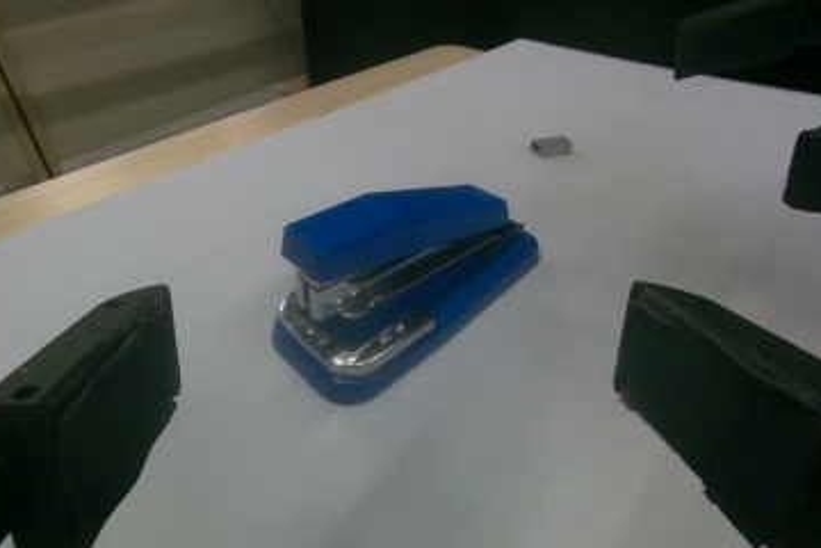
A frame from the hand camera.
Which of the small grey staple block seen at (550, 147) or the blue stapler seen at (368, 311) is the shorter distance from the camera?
The blue stapler.
